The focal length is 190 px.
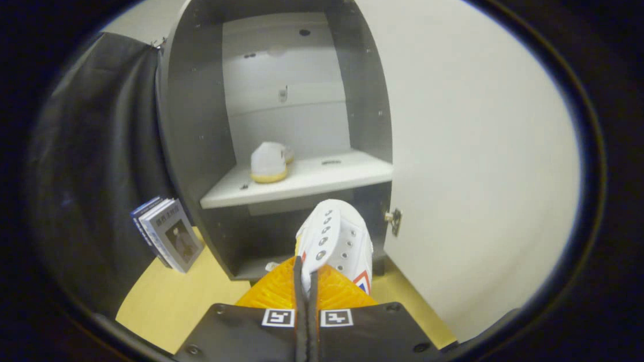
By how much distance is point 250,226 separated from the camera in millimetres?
482

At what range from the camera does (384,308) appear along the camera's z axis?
2.61 inches

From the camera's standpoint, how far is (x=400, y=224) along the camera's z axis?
29.7 cm

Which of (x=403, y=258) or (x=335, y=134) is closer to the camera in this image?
(x=403, y=258)

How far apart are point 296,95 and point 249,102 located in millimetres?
126

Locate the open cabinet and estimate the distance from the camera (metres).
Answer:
(189, 114), 0.233 metres

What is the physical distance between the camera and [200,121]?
27.5 centimetres

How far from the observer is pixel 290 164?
386mm

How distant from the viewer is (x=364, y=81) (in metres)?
0.334

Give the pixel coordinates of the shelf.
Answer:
(338, 178)

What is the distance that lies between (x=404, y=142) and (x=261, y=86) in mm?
393

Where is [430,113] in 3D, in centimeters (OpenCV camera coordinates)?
(13.5, -9.5, 19.2)

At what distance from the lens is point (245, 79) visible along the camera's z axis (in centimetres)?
40.8

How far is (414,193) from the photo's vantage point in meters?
0.254

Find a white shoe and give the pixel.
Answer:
[336,241]

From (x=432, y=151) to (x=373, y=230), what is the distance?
287 mm

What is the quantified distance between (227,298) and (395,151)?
0.539m

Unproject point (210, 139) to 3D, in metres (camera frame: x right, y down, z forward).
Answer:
(-0.216, -0.095, 0.316)

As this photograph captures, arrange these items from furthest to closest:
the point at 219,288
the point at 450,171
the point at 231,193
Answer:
the point at 219,288, the point at 231,193, the point at 450,171

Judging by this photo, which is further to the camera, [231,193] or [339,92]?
[339,92]
